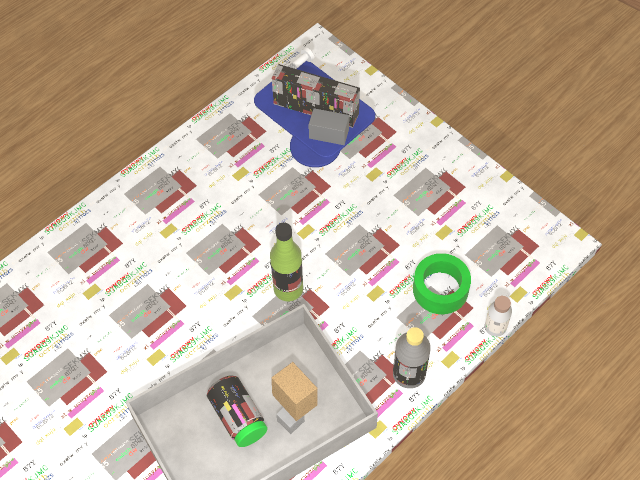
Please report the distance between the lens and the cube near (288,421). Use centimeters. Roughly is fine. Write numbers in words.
One hundred ninety-seven centimetres.
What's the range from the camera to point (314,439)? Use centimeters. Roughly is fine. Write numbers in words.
Two hundred centimetres.
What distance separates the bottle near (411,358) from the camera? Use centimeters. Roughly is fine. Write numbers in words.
One hundred ninety-four centimetres.
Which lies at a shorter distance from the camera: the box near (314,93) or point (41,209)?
The box near (314,93).
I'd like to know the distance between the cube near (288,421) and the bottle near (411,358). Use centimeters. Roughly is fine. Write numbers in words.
Twenty-six centimetres.
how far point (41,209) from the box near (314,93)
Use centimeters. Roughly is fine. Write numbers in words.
One hundred thirty-nine centimetres.
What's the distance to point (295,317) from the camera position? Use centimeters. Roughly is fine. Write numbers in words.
Two hundred seven centimetres.
